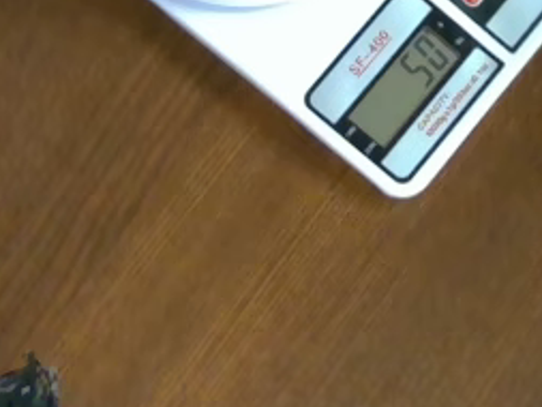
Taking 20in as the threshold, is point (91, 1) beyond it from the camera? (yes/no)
No.
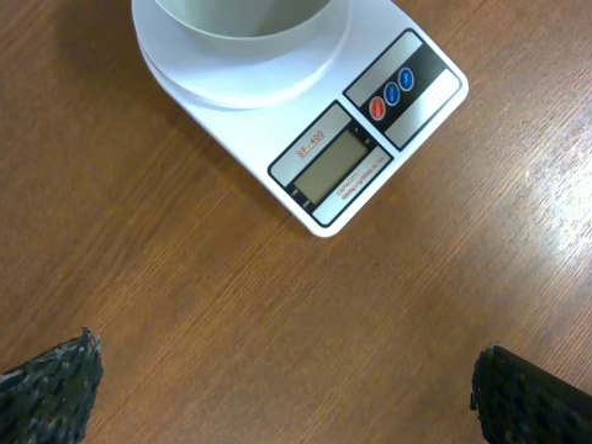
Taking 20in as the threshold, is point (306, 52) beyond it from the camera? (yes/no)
No.
